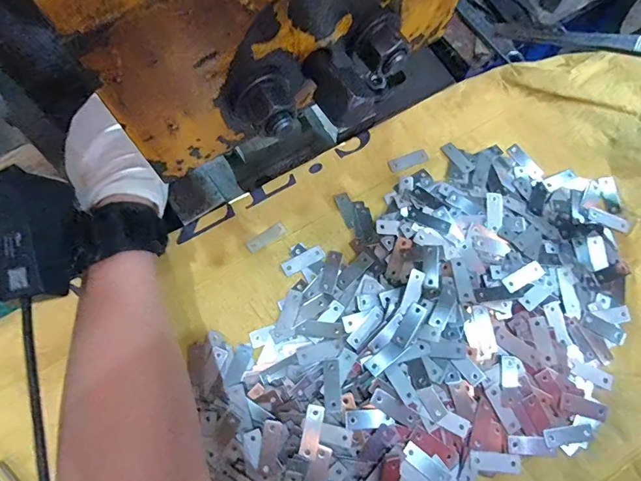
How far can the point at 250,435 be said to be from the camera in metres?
0.281

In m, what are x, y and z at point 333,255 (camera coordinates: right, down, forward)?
(0.010, 0.012, 0.334)

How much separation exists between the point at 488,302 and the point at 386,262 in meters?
0.082

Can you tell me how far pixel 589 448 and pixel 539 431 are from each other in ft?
0.114

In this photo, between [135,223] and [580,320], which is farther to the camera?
[580,320]

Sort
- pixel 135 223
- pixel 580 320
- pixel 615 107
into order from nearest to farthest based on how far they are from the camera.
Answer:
pixel 135 223 < pixel 580 320 < pixel 615 107

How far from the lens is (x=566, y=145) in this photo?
14.63 inches

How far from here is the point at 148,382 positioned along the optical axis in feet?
0.682

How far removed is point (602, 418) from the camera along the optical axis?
0.295 meters

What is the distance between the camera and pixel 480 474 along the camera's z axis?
283mm

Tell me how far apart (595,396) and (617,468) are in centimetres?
4.7

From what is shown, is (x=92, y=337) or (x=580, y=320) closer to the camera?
(x=92, y=337)

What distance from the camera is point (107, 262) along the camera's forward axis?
242 millimetres

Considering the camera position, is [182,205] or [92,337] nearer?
[92,337]

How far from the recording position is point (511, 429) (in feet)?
0.955

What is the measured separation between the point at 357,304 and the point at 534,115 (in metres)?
0.243

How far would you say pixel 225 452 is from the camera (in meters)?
0.282

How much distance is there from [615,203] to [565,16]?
50.6 cm

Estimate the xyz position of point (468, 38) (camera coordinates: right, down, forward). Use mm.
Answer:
(244, -335, 675)

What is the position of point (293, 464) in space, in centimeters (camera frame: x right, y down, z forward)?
(-1.8, 15.1, 27.5)

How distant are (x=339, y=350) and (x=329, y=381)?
0.074 feet

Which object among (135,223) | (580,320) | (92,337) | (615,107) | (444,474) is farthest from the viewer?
(615,107)

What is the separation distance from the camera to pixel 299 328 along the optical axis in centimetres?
31.4
